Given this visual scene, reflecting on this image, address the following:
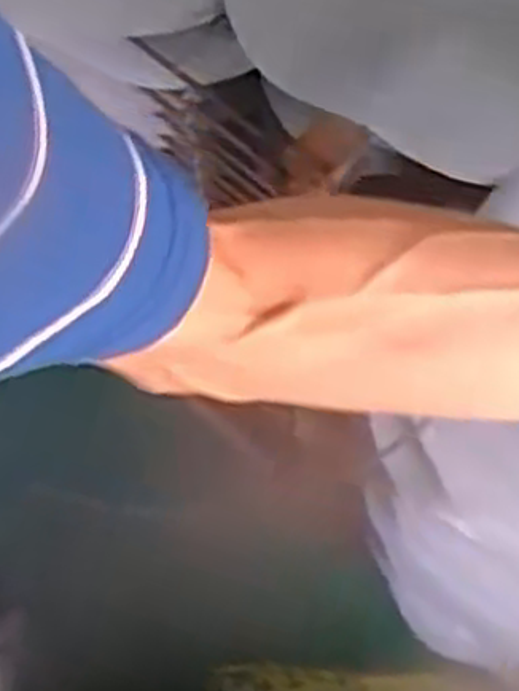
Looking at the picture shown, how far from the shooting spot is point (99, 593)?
149.4 centimetres

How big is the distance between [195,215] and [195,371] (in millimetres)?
93

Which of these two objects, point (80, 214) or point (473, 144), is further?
point (473, 144)

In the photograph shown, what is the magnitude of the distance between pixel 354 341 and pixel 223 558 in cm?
109.1

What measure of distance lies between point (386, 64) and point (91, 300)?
357mm

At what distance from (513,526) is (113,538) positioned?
809mm

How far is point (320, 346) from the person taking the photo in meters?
0.419

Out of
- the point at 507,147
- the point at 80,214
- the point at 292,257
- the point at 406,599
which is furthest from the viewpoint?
the point at 406,599

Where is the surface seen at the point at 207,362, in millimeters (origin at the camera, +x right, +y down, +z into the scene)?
(-19, 6, 420)

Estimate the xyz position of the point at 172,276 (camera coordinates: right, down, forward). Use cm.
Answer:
(-2.6, -2.1, 34.2)

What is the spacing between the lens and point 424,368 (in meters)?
0.428

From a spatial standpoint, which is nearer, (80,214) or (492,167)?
(80,214)

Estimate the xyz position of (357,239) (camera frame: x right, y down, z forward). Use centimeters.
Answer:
(3.6, -3.9, 41.2)

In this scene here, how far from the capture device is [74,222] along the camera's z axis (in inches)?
12.57

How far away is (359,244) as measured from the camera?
41.2 centimetres

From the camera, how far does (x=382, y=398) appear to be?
0.440 m

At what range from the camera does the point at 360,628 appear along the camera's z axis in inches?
57.54

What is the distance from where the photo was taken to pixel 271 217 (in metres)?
0.411

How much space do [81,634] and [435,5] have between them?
1.090 m

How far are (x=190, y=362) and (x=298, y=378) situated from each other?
4.2cm

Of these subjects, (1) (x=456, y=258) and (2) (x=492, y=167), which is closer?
(1) (x=456, y=258)

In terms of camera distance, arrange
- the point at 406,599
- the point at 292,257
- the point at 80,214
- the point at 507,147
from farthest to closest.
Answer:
the point at 406,599, the point at 507,147, the point at 292,257, the point at 80,214

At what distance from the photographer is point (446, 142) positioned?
0.629m
